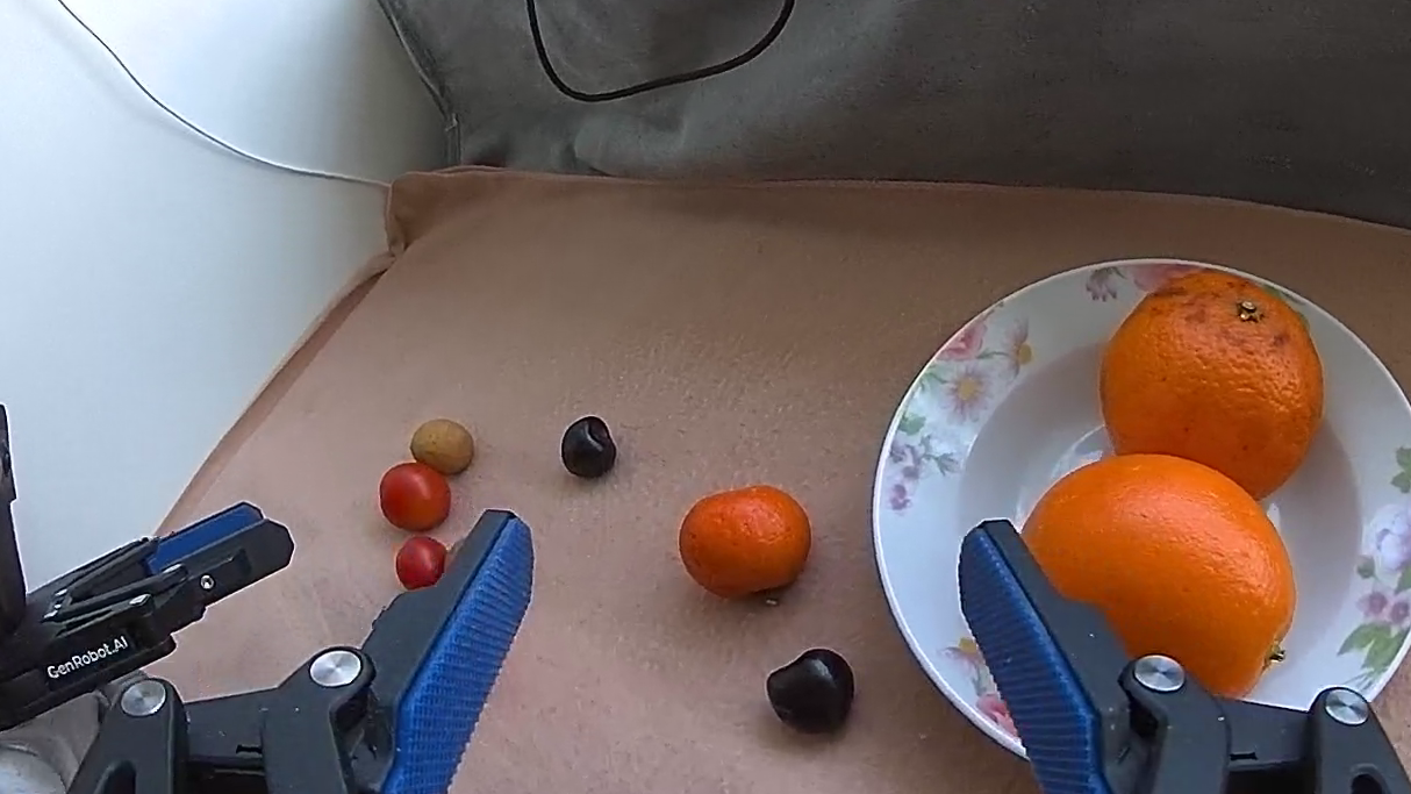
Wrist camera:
**Question:** Find the true width of the mandarin at <744, 557>.
A. 0.067 meters
B. 0.041 meters
**Answer:** B.

**Question:** Distance between the mandarin at <744, 557> and the flowered plate at <910, 444> please
A. 0.029 meters
B. 0.013 meters
C. 0.135 meters
D. 0.062 meters
**Answer:** D.

**Question:** How far is the grey blanket at <1084, 14> from me, looking through this camera?
A. 0.154 meters
B. 0.222 meters
**Answer:** B.

**Question:** Tell me which of the dark fruit at <811, 691> and the flowered plate at <910, 444> is more distant from the lens.
A. the dark fruit
B. the flowered plate
**Answer:** B.

**Question:** The mandarin at <744, 557> — depth?
A. 0.709 meters
B. 0.385 meters
C. 0.209 meters
D. 1.306 meters
**Answer:** C.

